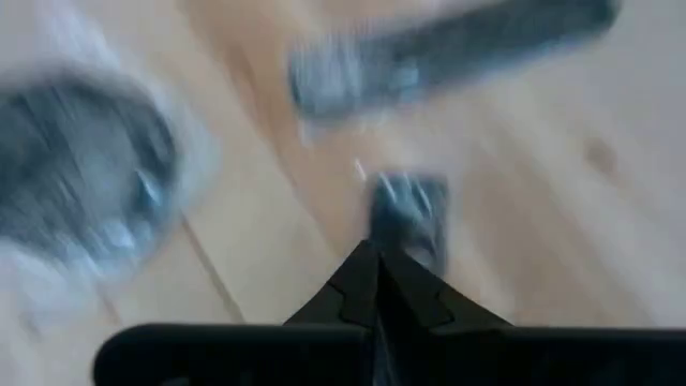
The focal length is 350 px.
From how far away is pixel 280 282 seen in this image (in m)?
0.134

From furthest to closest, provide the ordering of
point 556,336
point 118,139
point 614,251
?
1. point 118,139
2. point 614,251
3. point 556,336

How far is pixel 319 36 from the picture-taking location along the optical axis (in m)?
0.144

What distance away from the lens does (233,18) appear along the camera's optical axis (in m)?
0.148

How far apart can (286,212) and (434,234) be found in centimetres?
5.7

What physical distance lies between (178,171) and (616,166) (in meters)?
0.169

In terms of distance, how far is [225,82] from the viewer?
0.145 metres

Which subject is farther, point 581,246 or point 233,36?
point 233,36

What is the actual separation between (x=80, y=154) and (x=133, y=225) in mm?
40

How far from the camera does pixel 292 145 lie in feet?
0.458

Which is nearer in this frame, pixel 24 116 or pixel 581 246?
pixel 581 246

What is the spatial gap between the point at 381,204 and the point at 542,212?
6.0 cm

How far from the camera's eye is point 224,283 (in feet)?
0.445

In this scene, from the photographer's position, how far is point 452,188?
0.433ft

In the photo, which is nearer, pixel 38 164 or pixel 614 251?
pixel 614 251

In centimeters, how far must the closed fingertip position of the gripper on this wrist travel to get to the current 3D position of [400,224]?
2.5

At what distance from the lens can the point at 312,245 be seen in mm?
134

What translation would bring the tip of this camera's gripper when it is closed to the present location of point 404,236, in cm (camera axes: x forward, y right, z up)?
(2.1, 1.3, 0.3)

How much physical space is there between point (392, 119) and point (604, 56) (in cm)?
8.4

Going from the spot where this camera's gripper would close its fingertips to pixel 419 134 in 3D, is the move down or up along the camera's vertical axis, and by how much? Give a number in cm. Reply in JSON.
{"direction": "up", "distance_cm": 4.1}

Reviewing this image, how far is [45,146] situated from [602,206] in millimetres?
226

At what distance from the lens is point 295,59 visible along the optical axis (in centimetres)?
14.4

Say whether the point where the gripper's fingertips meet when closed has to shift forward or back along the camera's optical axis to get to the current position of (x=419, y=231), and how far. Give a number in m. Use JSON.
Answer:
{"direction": "forward", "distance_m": 0.021}

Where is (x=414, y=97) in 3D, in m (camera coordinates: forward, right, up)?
(0.137, 0.028, 0.038)

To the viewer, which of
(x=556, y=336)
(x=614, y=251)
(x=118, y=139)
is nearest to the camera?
(x=556, y=336)

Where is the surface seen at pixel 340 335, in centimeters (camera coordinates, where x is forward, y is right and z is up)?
(3.5, 0.0, -1.4)

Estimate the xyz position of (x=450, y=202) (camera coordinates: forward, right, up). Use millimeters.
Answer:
(131, 41, -3)
